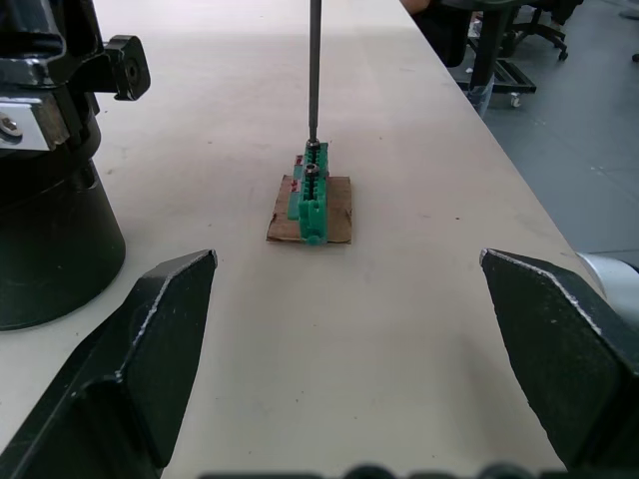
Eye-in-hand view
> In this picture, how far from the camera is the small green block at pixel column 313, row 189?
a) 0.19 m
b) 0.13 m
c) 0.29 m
b
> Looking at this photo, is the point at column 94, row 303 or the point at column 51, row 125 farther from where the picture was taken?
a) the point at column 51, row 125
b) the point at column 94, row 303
b
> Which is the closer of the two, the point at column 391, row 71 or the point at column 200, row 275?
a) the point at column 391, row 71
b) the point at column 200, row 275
b
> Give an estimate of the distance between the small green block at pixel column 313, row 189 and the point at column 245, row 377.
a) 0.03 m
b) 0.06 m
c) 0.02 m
b
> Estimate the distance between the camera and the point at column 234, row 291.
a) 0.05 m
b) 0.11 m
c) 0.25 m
b
